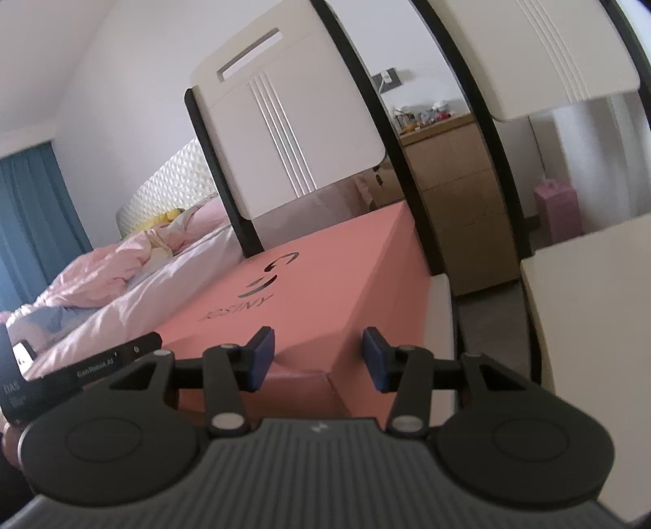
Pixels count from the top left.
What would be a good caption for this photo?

A robot gripper faces a pink box by white chairs in a bedroom.

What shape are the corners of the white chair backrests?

The corners of the backrests are rounded.

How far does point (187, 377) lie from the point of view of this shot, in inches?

3.3 inches

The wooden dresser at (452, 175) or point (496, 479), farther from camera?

The wooden dresser at (452, 175)

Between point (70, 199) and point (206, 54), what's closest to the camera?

Point (206, 54)

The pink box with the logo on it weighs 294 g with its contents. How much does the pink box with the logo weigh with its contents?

294 g

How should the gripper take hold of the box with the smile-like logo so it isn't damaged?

Grip opposite sides gently, without crushing it

